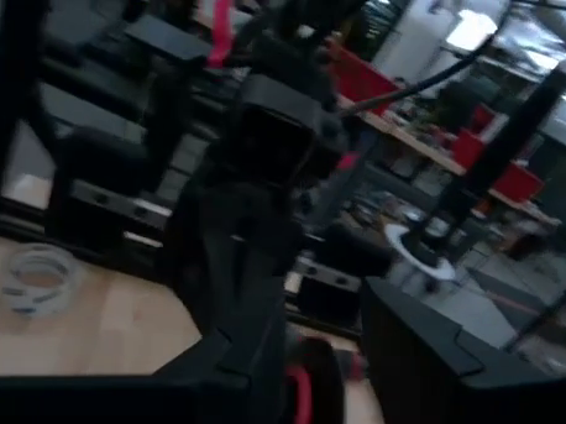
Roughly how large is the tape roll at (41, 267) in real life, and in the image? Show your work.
Physical span ≈ 10.5 cm
Edge pixels: (33, 317), (45, 245)
Apparent span = √((45 − 33)² + (317 − 245)²) = 73 px
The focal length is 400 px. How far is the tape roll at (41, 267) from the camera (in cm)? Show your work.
Distance from the camera = focal length × physical span ÷ apparent span = 400 × 10.5 ÷ 73 = 57.5 cm
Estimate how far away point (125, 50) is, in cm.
102.8
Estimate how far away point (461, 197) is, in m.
1.802
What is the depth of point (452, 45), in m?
5.042
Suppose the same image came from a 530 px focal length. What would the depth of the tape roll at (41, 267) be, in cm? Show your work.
Distance from the camera = focal length × physical span ÷ apparent span = 530 × 10.5 ÷ 73 = 76.2 cm
